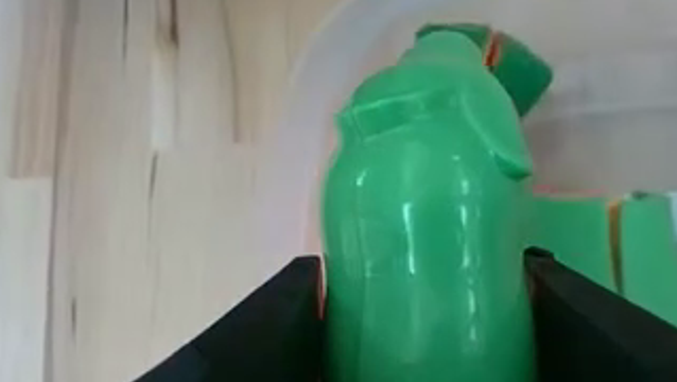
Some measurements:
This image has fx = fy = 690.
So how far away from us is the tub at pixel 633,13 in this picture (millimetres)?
176 mm
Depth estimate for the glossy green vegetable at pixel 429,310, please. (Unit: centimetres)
8.3 cm
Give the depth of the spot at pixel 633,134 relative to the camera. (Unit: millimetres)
171 mm
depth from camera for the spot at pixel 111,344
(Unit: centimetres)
23.6 cm
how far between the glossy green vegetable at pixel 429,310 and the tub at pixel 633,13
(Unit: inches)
5.1 in
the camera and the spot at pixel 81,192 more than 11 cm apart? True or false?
true
